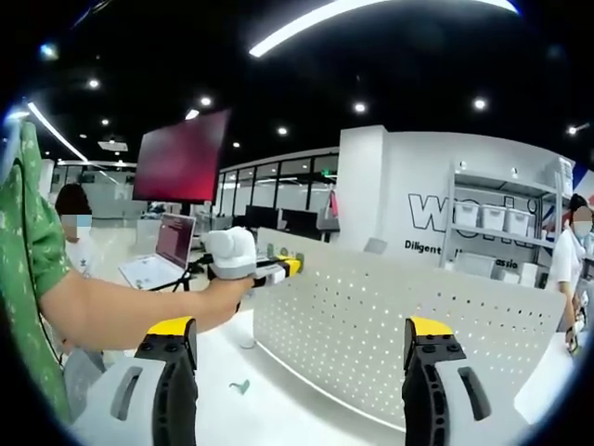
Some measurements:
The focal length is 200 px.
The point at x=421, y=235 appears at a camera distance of 227 centimeters.
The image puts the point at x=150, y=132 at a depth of 69 centimeters.
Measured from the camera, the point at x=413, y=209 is 235 centimeters away.
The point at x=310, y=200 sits 419 centimeters from the camera.
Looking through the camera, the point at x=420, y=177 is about 226 centimeters away.
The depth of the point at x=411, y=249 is 237 centimeters.
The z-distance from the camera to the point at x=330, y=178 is 385 centimeters.
